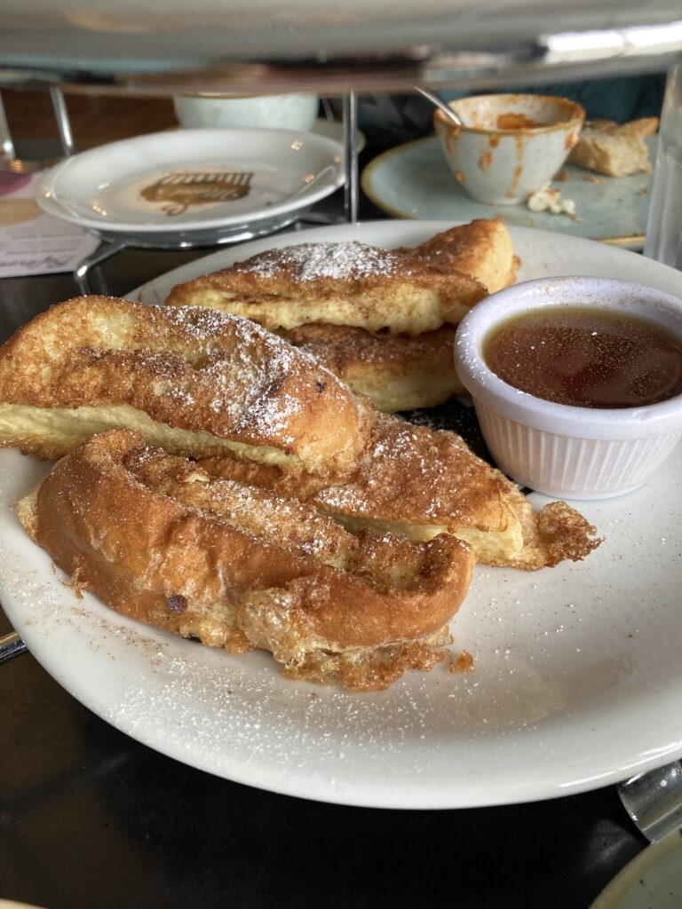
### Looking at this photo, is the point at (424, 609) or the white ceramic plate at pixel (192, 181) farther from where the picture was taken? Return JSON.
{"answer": "white ceramic plate at pixel (192, 181)"}

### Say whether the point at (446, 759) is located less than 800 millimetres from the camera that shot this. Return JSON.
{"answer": true}

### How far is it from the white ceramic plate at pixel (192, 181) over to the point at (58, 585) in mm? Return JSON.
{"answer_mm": 308}

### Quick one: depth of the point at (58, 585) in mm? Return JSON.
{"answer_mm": 419}

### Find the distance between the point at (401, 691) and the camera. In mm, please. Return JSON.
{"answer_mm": 395}

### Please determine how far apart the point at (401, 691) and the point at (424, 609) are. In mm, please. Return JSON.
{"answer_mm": 30}

